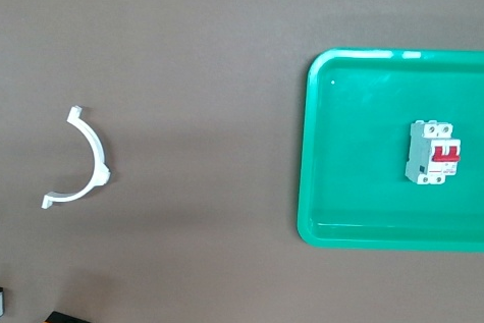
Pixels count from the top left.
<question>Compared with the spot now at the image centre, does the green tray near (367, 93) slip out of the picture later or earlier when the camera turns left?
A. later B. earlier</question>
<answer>B</answer>
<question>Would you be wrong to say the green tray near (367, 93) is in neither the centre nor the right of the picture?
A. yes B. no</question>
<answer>A</answer>
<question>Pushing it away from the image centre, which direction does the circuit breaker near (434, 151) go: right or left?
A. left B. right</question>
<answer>B</answer>
